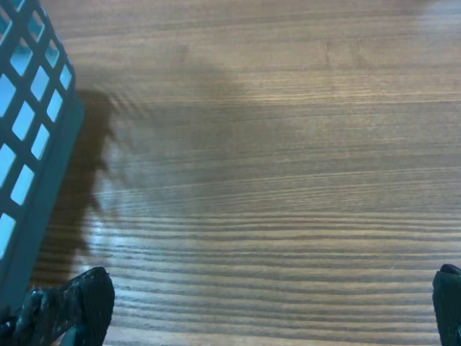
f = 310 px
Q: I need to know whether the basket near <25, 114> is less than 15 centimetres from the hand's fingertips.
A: no
